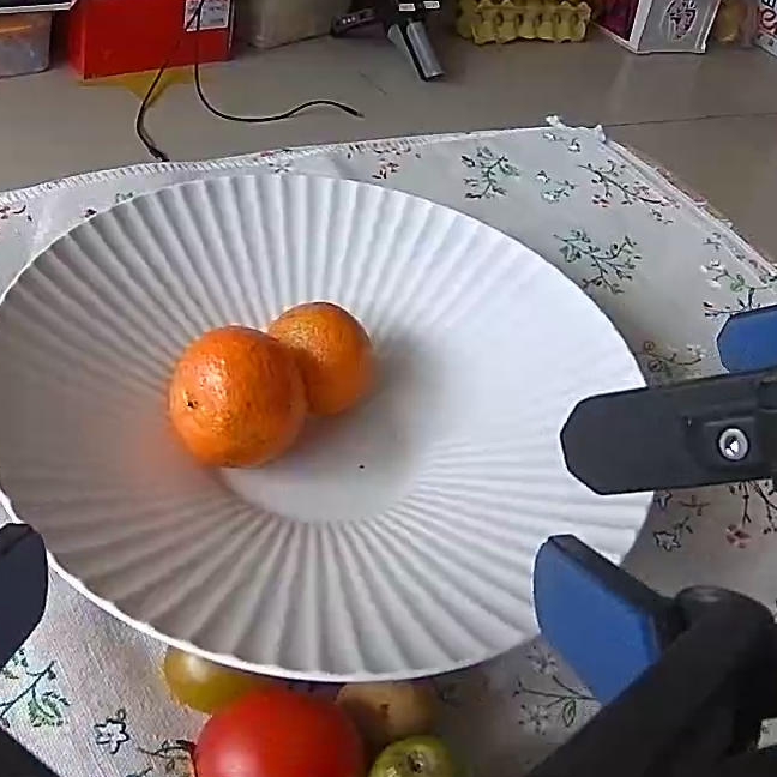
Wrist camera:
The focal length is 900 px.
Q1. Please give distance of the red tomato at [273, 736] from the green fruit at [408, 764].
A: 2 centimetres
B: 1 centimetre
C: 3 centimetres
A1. C

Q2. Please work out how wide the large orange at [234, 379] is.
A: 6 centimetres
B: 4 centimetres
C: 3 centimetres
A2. B

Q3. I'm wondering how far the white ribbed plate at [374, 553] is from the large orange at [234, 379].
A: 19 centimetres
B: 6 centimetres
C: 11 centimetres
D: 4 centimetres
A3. B

